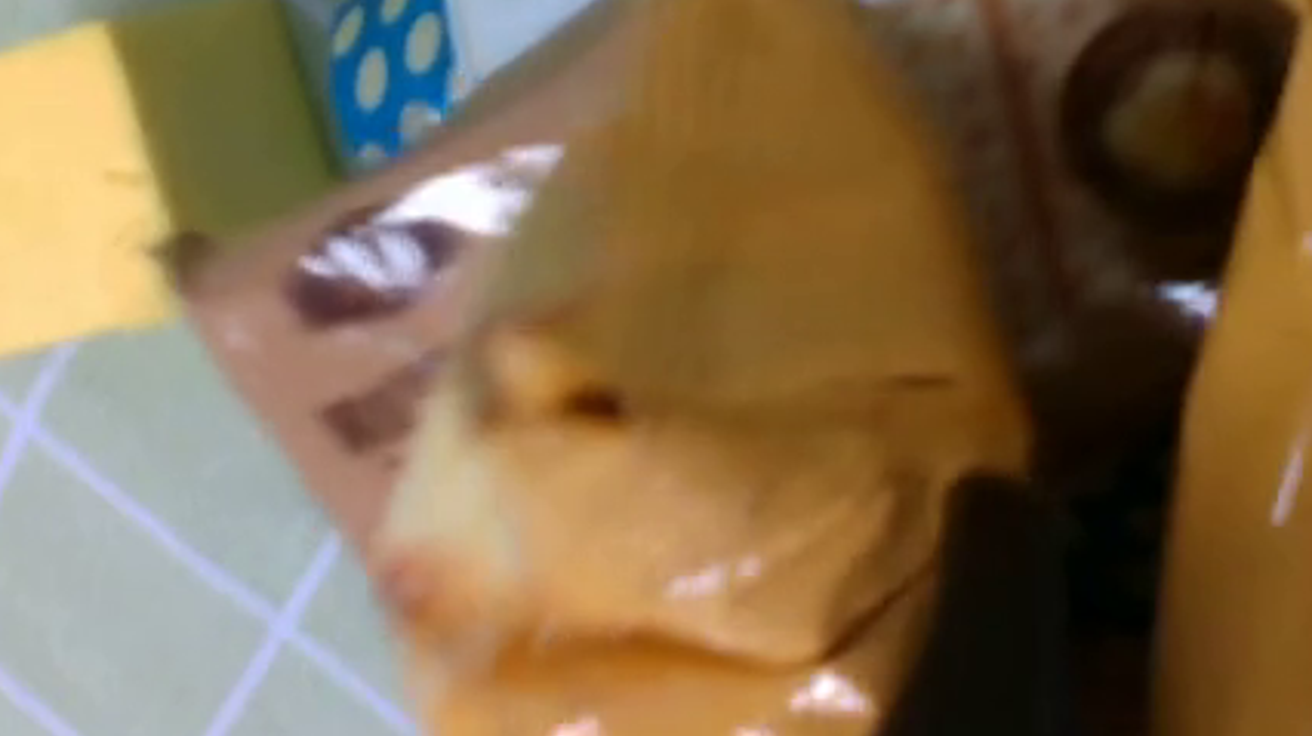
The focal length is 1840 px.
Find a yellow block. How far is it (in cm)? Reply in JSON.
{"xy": [93, 143], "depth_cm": 21.9}
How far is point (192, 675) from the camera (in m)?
0.272
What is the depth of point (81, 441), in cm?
26.9
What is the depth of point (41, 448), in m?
0.272
